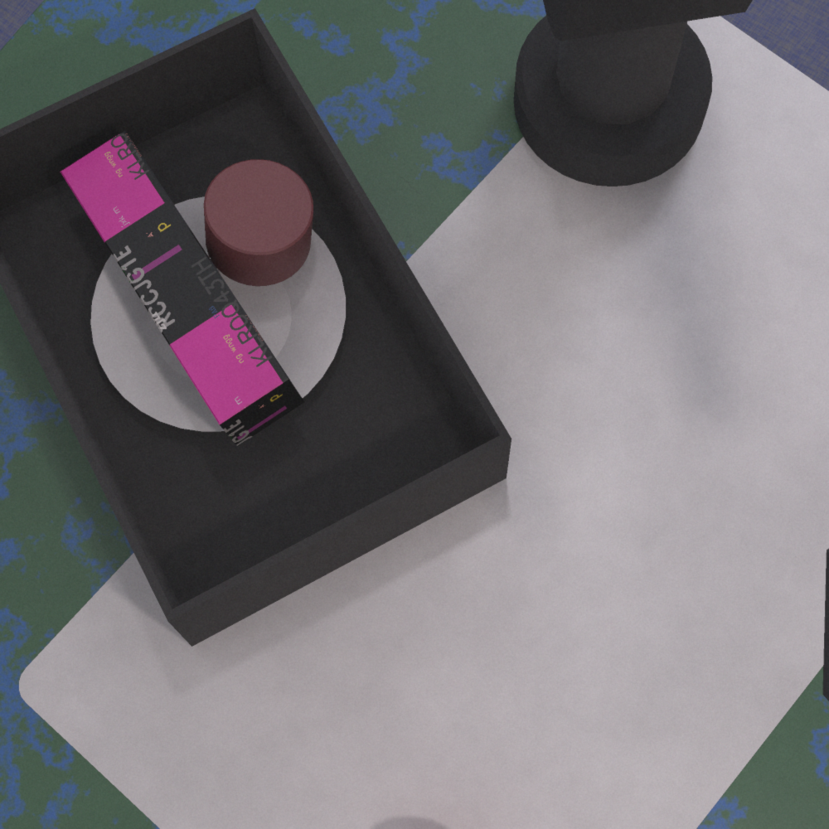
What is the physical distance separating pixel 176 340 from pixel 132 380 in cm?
6.0

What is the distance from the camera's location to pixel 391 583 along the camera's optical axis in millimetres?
839

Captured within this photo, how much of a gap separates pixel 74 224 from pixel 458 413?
0.262 meters

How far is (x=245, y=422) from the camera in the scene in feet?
2.661

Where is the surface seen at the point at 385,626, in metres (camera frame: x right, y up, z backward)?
(-0.016, -0.117, -0.831)

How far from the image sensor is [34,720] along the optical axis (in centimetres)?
81.9

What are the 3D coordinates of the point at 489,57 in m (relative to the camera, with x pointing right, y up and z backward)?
(0.047, 0.225, -0.945)

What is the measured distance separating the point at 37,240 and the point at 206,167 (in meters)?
0.111

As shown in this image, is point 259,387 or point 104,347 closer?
point 259,387

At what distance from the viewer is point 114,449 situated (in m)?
0.864

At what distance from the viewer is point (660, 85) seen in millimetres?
861

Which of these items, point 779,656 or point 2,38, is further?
point 2,38

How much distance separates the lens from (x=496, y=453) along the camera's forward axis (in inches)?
31.30

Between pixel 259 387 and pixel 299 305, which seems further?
pixel 299 305

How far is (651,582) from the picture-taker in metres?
0.836

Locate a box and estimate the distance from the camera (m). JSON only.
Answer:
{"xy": [181, 289], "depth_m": 0.828}

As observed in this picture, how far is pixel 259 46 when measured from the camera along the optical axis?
35.16 inches
